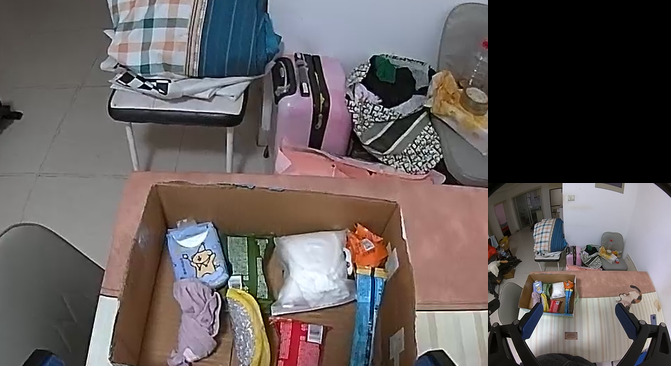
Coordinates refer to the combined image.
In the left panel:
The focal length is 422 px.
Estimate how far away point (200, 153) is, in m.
1.735
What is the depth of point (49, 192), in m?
1.627
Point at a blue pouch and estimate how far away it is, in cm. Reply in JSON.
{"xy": [196, 253], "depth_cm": 59.1}
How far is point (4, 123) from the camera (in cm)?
187.5
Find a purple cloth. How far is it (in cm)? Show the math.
Position in the image: (196, 323)
Edges: (192, 364), (199, 281)
Size in pixels = sqrt((199 - 192)^2 + (364 - 281)^2) = 83 px
Physical size ≈ 10.6 cm
Distance from the camera = focal length * physical size / size in pixels = 422 * 10.6 / 83 = 53.9 cm
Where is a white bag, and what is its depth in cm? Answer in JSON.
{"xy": [314, 272], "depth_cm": 55.2}
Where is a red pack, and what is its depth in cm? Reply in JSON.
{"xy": [300, 351], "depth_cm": 50.8}
